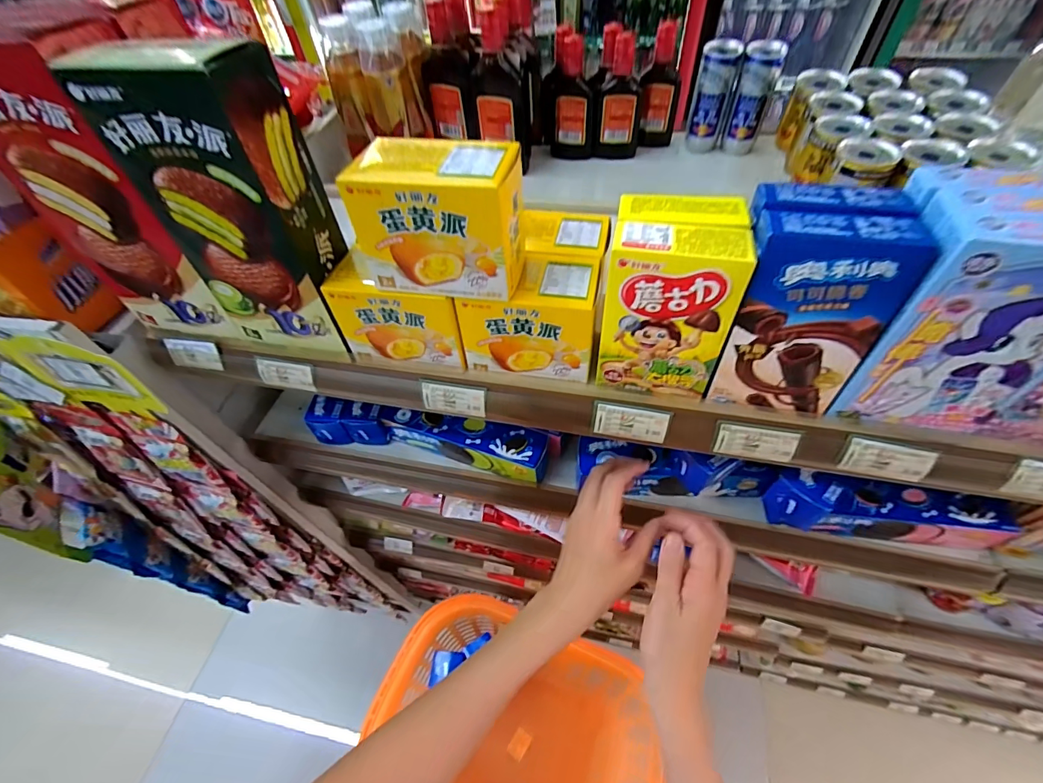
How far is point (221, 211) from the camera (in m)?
0.310
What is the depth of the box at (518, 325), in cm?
37.4
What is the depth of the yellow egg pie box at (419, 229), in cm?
32.1
